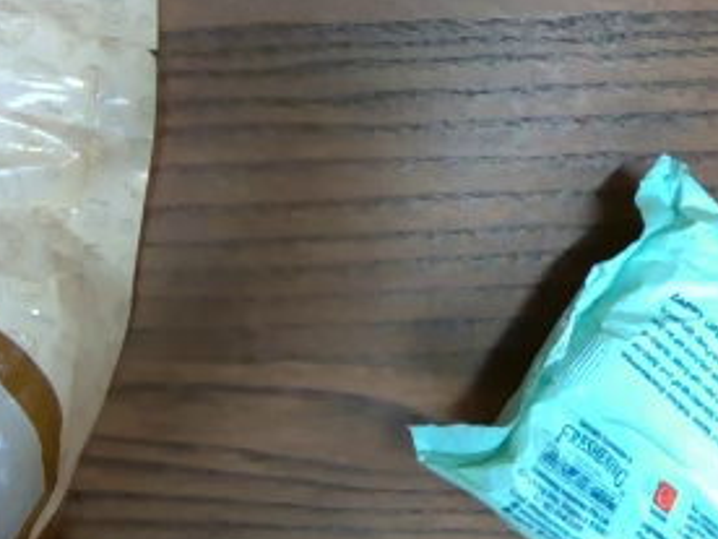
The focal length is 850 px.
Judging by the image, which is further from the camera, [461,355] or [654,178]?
[461,355]

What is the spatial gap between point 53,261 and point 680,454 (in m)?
0.125

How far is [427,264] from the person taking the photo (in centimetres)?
18.2

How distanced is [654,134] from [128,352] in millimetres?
119

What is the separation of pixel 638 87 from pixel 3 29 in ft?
0.395

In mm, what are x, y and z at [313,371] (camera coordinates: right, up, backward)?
(-9, -22, -184)

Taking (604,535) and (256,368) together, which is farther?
(256,368)

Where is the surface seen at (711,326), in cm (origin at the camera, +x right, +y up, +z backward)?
(6.7, -1.1, -15.2)

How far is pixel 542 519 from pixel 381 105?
0.294 feet

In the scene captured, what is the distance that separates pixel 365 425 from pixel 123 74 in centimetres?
8.3

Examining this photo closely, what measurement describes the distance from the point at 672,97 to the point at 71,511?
0.154 metres

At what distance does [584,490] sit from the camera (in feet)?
0.519

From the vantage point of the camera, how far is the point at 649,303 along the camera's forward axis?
0.153 metres

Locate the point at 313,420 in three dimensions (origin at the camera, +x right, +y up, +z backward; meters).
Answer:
(-0.009, -0.032, -0.185)

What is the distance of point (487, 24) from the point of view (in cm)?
17.8

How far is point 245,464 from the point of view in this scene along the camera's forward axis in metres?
0.185

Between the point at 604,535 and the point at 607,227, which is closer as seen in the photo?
the point at 604,535

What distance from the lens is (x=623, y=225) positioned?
181 millimetres

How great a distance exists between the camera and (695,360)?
15.5cm

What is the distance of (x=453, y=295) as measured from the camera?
7.17 inches

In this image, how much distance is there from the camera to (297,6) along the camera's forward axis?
0.585 feet
